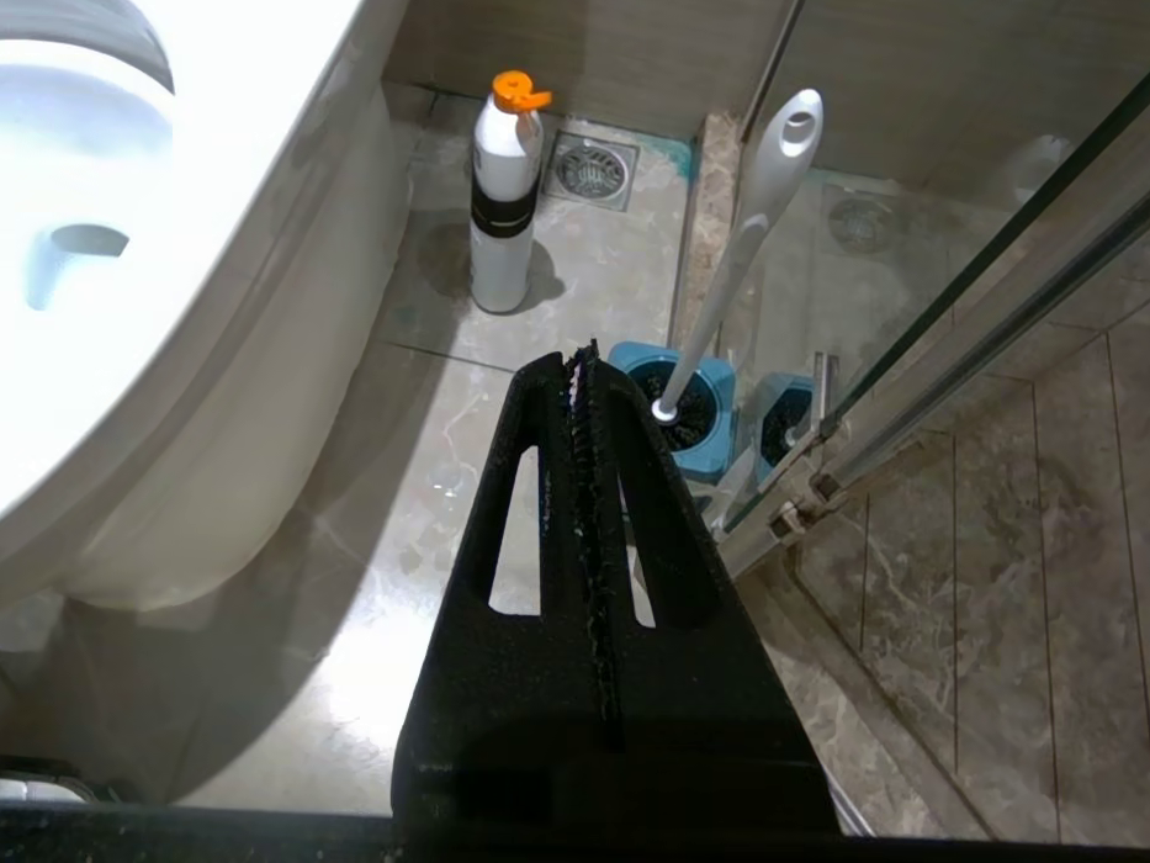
<question>With 12 o'clock as straight ahead, which is closer to the direction of the toilet bowl at column 52, row 174 for a viewer in front of the camera looking back at it: 3 o'clock or 9 o'clock?
(A) 3 o'clock (B) 9 o'clock</question>
<answer>A</answer>
<question>If the camera pans steadily, which direction, right or left, makes the toilet bowl at column 52, row 174 drop out of view soonest?
(A) left (B) right</question>
<answer>B</answer>
